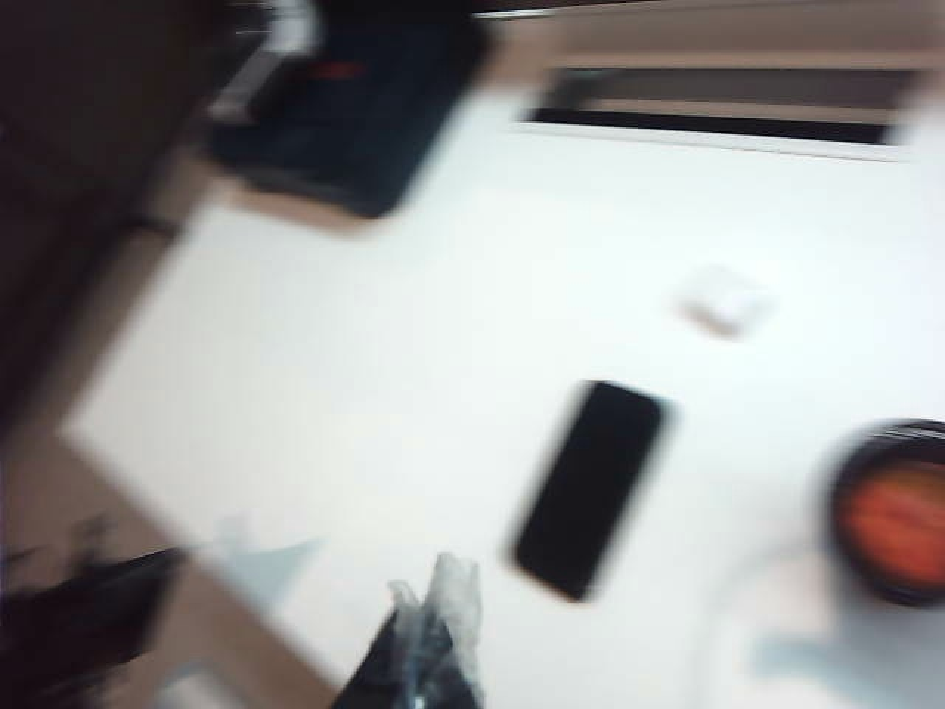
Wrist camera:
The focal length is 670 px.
Prompt: Could you tell me the width of the phone?
(A) 65 mm
(B) 34 mm
Response: (A)

Prompt: I need the length of the phone.
(A) 330 mm
(B) 678 mm
(C) 78 mm
(D) 160 mm
Response: (D)

Prompt: What's the distance from my viewpoint to the phone?
(A) 522 mm
(B) 1105 mm
Response: (A)

